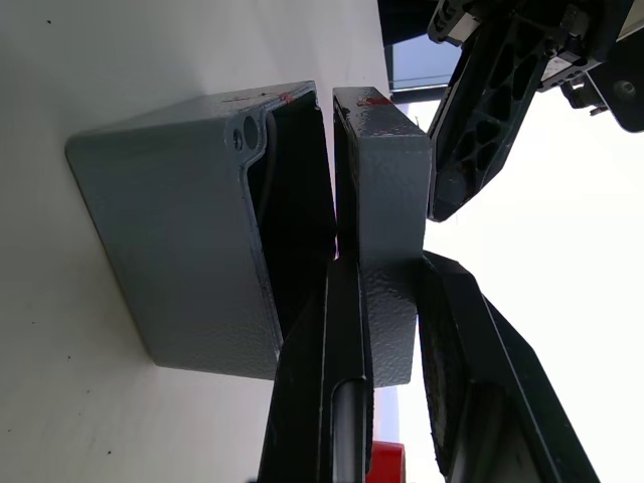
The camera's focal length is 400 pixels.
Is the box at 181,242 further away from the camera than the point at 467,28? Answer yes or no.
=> no
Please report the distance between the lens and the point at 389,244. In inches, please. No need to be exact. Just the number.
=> 3
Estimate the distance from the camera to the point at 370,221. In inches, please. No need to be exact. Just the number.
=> 3
